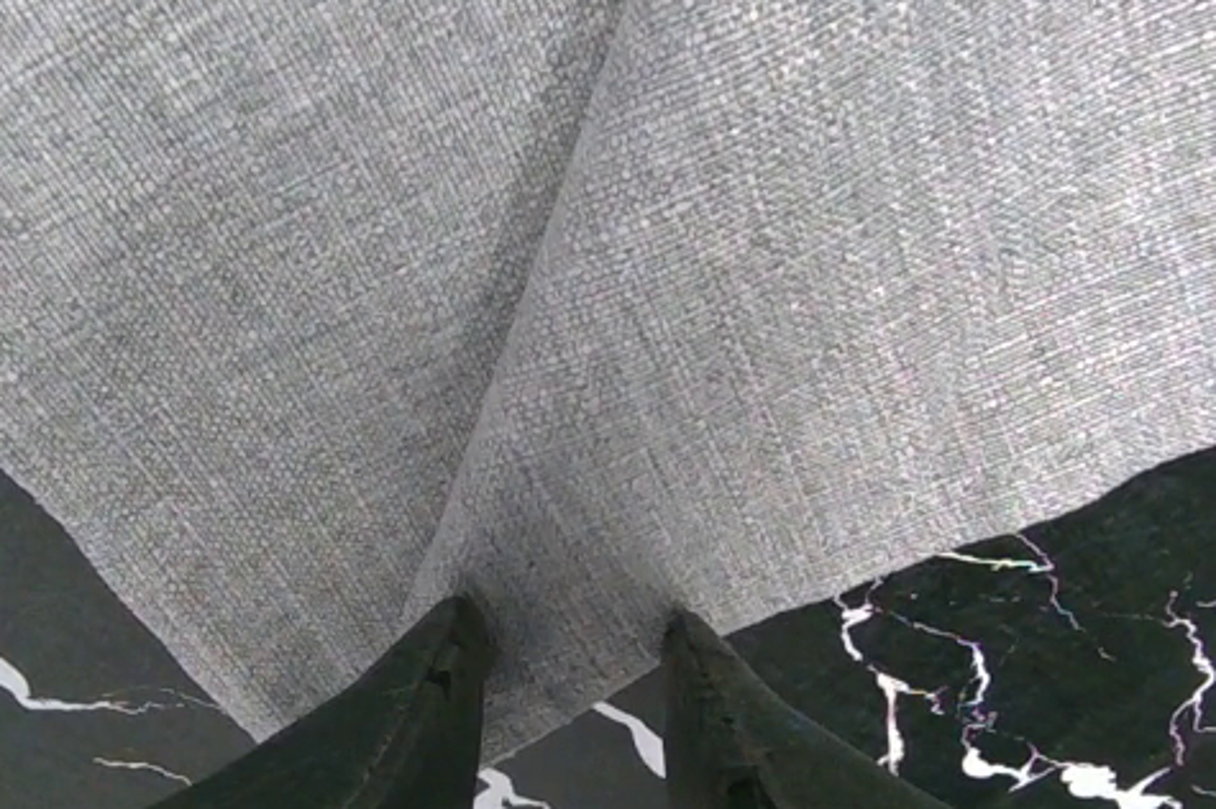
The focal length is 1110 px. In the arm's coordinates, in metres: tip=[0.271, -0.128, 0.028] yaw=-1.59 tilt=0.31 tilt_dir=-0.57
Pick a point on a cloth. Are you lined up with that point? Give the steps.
Cloth: pixel (600, 244)
Where the gripper would land: (564, 615)
Error right in the image ≈ 0.005 m
Error up in the image ≈ 0.052 m
Image right, in the arm's axes = (cos(yaw), sin(yaw)) = (cos(-1.59), sin(-1.59)) = (-0.019, -1.000)
Image up, in the arm's axes = (-sin(yaw), cos(yaw)) = (1.000, -0.019)
Move = error right × image right + error up × image up = 0.005 × (-0.019, -1.000) + 0.052 × (1.000, -0.019) = (0.052, -0.006) m
Goal = tip + move = (0.271, -0.128) + (0.052, -0.006) = (0.323, -0.134) m
Distance to move = √(0.052² + (-0.006)²) = 0.052 m
Lined up (within 0.02 m)? 0.052 ≥ 0.02, so no
